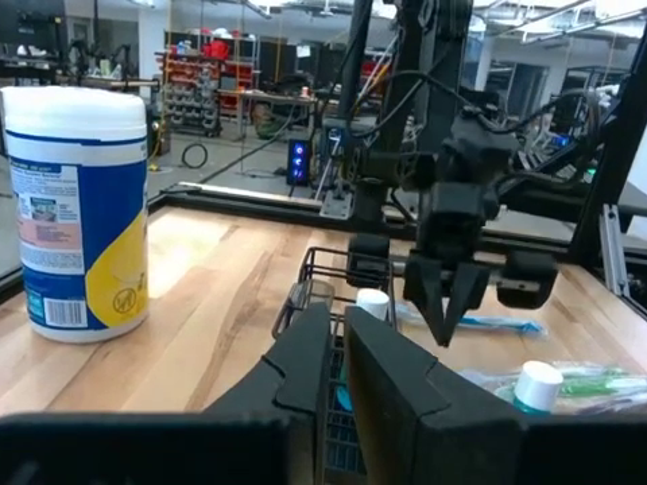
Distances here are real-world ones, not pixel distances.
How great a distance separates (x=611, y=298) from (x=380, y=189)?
1.218 ft

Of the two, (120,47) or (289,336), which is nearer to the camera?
(289,336)

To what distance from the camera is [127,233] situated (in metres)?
0.373

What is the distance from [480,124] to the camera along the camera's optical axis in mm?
400

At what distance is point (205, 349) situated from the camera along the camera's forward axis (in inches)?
15.83

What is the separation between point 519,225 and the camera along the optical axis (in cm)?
86.6

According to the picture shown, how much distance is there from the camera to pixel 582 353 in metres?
0.488

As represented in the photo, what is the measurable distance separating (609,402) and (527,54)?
15.280ft

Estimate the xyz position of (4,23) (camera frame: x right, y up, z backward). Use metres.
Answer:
(-2.597, 1.786, -3.375)

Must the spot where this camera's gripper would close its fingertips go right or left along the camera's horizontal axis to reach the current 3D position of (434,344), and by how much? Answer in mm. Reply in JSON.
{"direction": "right", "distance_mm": 113}

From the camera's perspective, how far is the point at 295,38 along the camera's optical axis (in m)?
4.483

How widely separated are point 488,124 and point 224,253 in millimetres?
382

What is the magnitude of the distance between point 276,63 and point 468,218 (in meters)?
4.574

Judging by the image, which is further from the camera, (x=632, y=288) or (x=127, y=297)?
(x=632, y=288)

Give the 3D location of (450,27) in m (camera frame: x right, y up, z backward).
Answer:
(0.141, 0.240, -0.496)

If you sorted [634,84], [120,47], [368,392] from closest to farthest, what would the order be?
1. [368,392]
2. [634,84]
3. [120,47]

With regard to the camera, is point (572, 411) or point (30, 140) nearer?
point (30, 140)

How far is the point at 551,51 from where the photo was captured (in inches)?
167.77

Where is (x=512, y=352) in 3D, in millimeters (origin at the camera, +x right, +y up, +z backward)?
(199, -116, -472)

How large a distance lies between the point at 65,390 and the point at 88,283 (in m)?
0.088

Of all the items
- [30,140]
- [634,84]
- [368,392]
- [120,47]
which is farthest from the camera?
[120,47]

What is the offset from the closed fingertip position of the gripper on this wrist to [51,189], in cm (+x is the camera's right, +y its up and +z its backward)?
(-21.7, 6.2, -21.9)

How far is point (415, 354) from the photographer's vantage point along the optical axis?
0.254 feet

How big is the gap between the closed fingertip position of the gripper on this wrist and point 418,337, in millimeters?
388

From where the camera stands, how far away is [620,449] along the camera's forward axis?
3.7 cm

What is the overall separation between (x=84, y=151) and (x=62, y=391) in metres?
0.187

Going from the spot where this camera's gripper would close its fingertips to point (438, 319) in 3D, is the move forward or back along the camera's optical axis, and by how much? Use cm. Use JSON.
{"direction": "forward", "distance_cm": 25.7}
